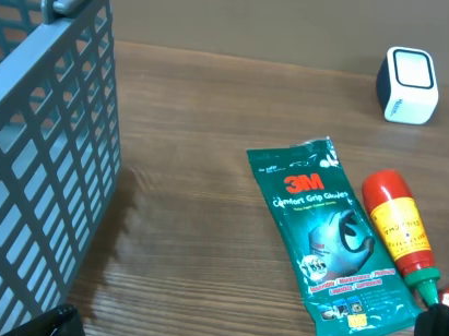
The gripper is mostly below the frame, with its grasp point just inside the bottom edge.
Is the teal pack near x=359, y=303 beyond where the jaws end up after a 50 centimetres advance along their pointing direction?
A) No
B) Yes
Answer:
A
Test item: indicate whether the teal pack is located left or right of the gripper.
A) left
B) right
Answer:
B
